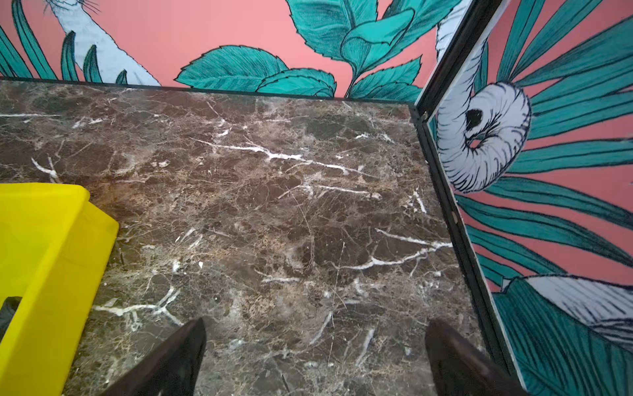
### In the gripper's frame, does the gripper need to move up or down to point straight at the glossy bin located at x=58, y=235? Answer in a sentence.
It's down.

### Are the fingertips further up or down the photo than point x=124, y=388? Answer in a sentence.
In the photo, the fingertips appear further up.

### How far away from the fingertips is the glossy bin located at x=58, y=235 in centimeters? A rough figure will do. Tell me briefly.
Looks like 27 centimetres.

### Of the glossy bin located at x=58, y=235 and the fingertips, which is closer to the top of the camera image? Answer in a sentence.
The glossy bin located at x=58, y=235 is nearer the top of the camera image than the fingertips.

